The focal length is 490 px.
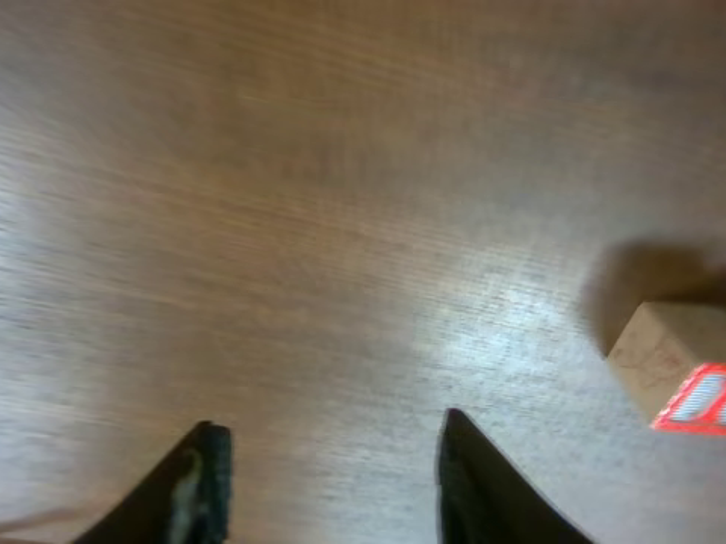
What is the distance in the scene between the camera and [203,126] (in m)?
0.131

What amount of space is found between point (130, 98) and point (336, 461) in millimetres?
166

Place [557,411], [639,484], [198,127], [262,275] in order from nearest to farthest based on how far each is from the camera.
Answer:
[198,127], [262,275], [557,411], [639,484]

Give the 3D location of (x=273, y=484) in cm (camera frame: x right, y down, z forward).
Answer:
(-4.2, 9.8, 22.3)

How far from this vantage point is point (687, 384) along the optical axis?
0.155m

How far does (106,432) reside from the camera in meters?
0.197

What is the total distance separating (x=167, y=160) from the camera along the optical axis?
0.444ft

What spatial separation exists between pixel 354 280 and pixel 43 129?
10.2 cm

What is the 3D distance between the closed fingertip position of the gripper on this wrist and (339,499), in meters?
0.156

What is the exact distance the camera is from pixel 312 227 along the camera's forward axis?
151mm

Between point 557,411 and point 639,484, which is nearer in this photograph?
point 557,411

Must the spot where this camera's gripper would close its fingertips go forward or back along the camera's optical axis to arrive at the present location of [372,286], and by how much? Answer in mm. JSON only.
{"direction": "forward", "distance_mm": 70}

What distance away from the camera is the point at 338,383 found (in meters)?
0.189

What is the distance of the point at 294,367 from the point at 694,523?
224mm

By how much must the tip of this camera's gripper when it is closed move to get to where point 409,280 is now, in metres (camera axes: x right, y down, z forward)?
(0.025, -0.031, 0.070)

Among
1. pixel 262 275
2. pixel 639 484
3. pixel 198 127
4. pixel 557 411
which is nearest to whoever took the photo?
pixel 198 127

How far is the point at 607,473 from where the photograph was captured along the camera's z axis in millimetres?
232

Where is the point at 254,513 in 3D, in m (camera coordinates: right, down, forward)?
(-0.053, 0.118, 0.235)

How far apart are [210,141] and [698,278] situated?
0.162m

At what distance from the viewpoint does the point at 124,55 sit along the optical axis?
0.119m

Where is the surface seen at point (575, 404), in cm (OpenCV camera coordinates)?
(8.4, 5.3, 20.4)

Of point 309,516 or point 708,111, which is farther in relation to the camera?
point 309,516

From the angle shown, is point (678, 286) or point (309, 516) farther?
point (309, 516)

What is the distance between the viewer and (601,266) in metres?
0.167

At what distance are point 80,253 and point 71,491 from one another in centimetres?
13.9

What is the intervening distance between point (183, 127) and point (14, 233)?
0.221ft

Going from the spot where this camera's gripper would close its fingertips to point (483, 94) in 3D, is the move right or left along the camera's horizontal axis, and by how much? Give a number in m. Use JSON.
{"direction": "right", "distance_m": 0.041}
